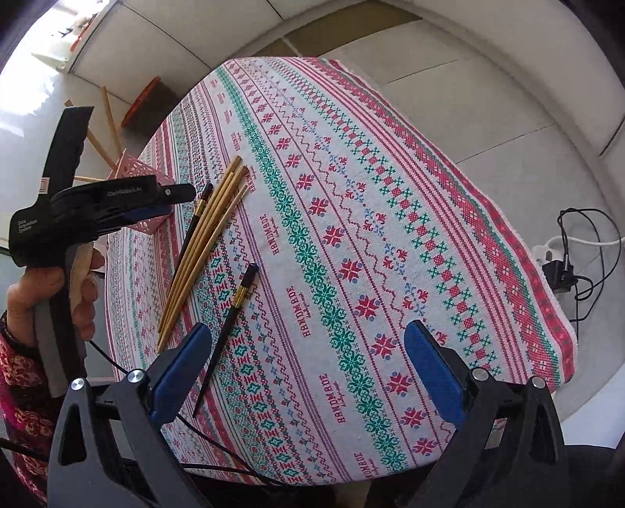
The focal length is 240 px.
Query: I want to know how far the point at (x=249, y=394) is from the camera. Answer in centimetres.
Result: 18.6cm
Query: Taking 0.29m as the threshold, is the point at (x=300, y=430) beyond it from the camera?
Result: no
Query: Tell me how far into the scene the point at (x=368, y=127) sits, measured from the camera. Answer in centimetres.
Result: 18.1cm
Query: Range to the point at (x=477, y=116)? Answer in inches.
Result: 14.3in
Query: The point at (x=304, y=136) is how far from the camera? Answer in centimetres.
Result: 21.3cm
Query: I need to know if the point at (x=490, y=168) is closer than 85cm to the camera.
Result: yes
